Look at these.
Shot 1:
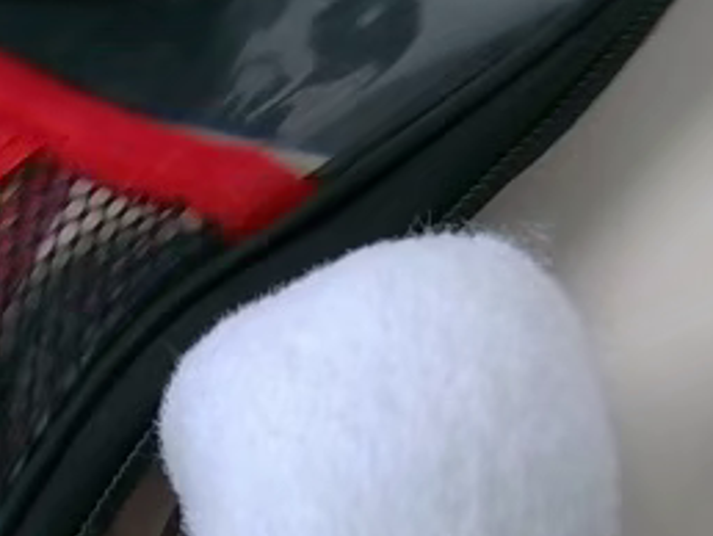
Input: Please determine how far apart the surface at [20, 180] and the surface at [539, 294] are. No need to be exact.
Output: roughly 9 cm
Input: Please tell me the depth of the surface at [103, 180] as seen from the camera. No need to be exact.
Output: roughly 14 cm
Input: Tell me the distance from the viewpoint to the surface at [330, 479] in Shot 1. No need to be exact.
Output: roughly 6 cm
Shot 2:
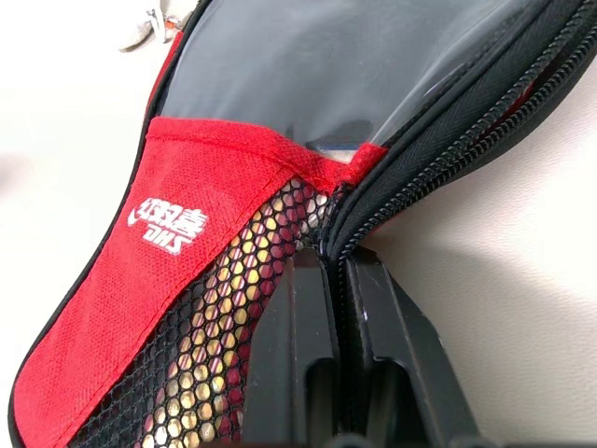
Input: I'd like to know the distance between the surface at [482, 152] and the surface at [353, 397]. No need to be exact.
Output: roughly 6 cm
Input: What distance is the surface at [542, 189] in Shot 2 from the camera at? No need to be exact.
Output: roughly 9 cm
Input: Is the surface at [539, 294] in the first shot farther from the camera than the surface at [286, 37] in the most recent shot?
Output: nope
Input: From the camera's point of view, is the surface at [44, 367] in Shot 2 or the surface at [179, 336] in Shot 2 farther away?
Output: the surface at [44, 367] in Shot 2
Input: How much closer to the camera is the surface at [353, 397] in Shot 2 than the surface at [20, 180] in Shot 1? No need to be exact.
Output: 8 cm
